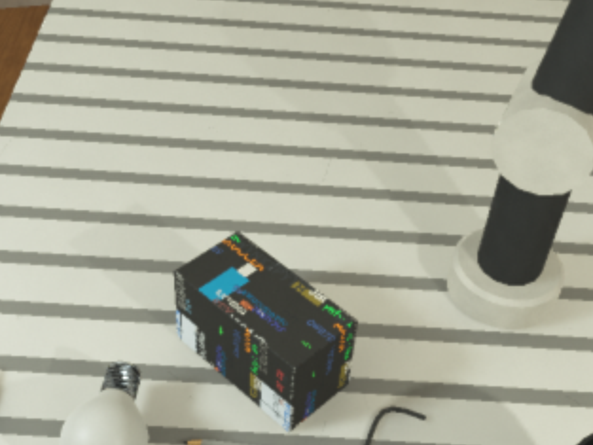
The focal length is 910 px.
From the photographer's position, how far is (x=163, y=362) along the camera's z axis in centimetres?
69.2

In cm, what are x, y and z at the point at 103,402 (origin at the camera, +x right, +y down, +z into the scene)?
(-12.9, 12.0, 59.6)

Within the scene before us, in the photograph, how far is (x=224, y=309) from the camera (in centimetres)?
63.5

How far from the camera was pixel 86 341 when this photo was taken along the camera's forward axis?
2.308 ft

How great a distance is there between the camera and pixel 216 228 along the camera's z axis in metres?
0.806

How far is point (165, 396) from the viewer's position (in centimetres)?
66.9

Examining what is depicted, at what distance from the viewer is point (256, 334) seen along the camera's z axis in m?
0.620

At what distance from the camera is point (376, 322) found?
0.734 m

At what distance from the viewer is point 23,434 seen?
638 millimetres

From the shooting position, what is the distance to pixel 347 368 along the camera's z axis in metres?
0.667
